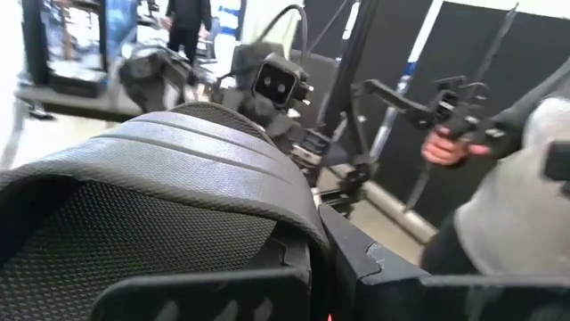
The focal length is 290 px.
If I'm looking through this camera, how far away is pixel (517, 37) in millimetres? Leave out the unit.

1877

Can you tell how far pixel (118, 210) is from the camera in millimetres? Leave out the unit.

126

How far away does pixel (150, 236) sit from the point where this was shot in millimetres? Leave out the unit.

126

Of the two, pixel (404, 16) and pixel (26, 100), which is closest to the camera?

pixel (26, 100)

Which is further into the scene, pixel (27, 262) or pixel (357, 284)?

pixel (27, 262)

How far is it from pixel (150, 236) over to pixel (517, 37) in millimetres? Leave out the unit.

2506

